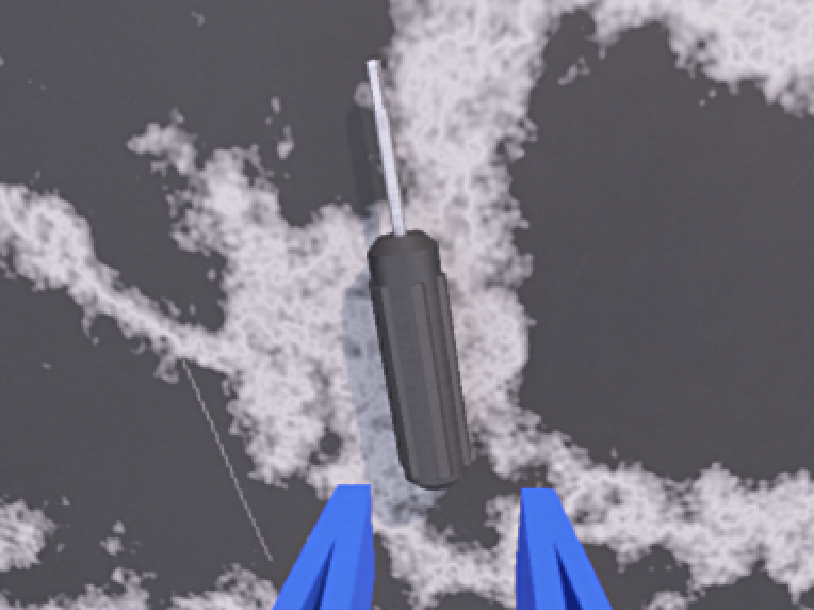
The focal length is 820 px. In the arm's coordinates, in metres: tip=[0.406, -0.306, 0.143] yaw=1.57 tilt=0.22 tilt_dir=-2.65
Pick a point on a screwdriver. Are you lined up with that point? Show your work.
Screwdriver: pixel (416, 333)
Going straight down, the gripper lands at: (500, 290)
Gap right in the picture: about -0.017 m
Gap up in the picture: about -0.006 m
Picture right, in the arm's axes = (cos(yaw), sin(yaw)) = (cos(1.57), sin(1.57)) = (0.001, 1.000)
Picture up, in the arm's axes = (-sin(yaw), cos(yaw)) = (-1.000, 0.001)
Move = gap right * picture right + gap up * picture up = -0.017 * (0.001, 1.000) + (-0.006) * (-1.000, 0.001) = (0.006, -0.017) m
Target = tip + move = (0.406, -0.306) + (0.006, -0.017) = (0.412, -0.323) m
Distance to move = sqrt(0.006^2 + (-0.017)^2) = 0.018 m
Lined up (within 0.02 m)? 0.018 < 0.02, so yes
